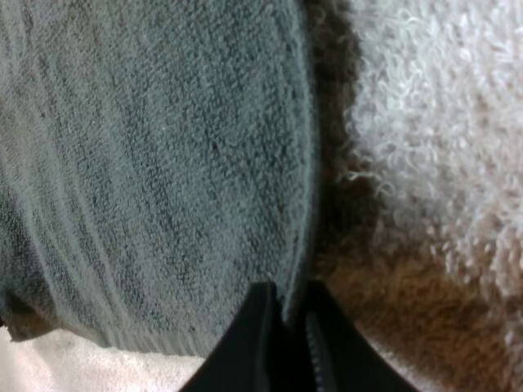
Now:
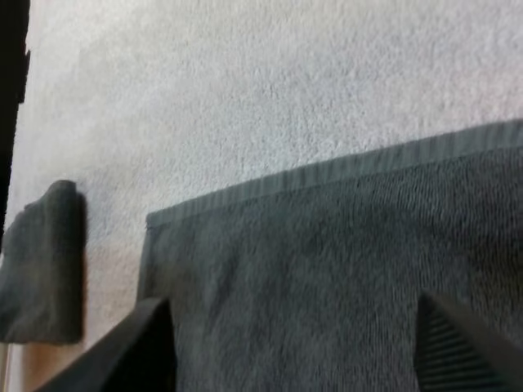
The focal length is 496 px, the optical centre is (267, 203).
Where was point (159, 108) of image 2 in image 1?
out of view
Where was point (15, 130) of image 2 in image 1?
out of view
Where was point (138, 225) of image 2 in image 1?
out of view
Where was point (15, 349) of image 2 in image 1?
out of view
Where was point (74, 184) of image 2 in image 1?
out of view
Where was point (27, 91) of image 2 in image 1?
out of view
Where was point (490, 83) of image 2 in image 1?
out of view
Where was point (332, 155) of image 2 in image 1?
out of view
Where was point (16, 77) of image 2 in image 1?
out of view
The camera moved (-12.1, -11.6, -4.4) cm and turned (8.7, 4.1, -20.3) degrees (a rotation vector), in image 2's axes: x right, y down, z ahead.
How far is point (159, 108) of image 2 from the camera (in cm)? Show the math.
In image 1: out of view, so can't triangulate
Estimated depth ≈ 41.5 cm
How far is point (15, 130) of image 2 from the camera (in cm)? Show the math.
In image 1: out of view, so can't triangulate
Estimated depth ≈ 67.4 cm
